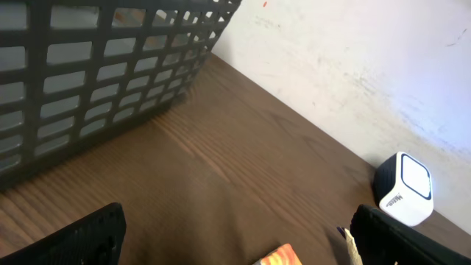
(1) Is the grey plastic basket located at x=101, y=57 within 42 mm of the gripper's line of approach?
Solution: no
(2) would 60 mm of forward travel leave the gripper short of the grey plastic basket located at x=101, y=57
Solution: yes
